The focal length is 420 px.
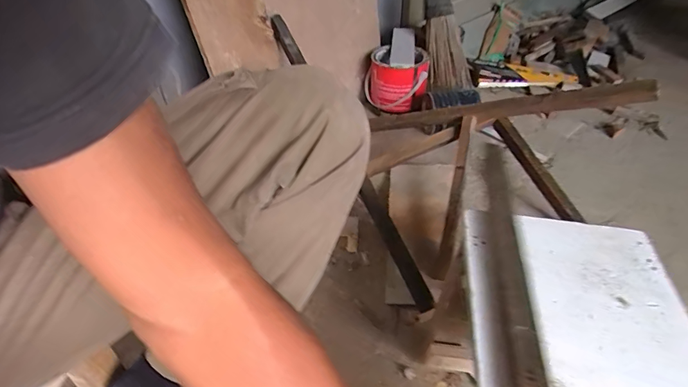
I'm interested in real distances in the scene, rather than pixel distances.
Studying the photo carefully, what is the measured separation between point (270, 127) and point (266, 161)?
27mm

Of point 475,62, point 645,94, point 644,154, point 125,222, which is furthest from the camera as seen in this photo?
point 475,62

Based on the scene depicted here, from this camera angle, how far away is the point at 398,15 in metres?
1.36

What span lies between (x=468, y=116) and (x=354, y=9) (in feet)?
1.66

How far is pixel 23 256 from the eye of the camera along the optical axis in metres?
0.35

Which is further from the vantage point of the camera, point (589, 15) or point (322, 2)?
point (589, 15)

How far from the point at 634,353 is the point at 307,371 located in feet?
1.12

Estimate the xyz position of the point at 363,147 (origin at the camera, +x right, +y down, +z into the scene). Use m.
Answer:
(0.017, -0.040, 0.369)

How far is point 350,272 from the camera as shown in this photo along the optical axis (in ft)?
2.66

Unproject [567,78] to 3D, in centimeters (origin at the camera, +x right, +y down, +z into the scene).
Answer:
(70.0, -36.0, 131.6)

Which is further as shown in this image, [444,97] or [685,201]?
[444,97]

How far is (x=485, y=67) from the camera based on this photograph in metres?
1.29

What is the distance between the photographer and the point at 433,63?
1167mm

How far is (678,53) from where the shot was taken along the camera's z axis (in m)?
1.37

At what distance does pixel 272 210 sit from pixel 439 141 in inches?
21.08

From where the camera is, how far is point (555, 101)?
72.5cm

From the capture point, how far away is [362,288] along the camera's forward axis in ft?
2.57

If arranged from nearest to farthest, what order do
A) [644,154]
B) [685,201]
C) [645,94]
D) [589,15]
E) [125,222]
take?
1. [125,222]
2. [645,94]
3. [685,201]
4. [644,154]
5. [589,15]

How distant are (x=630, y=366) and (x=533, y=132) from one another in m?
0.81

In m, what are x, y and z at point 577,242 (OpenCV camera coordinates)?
(0.276, 0.058, 0.498)

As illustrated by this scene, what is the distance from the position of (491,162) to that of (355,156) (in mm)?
320

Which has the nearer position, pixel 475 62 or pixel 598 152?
pixel 598 152

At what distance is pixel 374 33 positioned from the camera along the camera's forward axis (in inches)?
45.98
